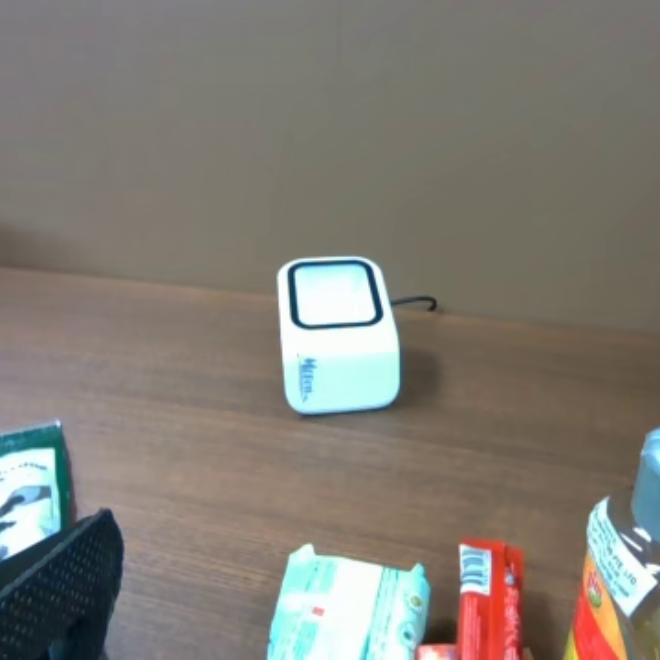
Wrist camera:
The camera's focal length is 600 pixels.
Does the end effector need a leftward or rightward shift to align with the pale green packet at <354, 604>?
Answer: Left
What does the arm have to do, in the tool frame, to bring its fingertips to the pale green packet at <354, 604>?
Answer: Left: 2.5 cm, down: 15.3 cm, forward: 12.0 cm
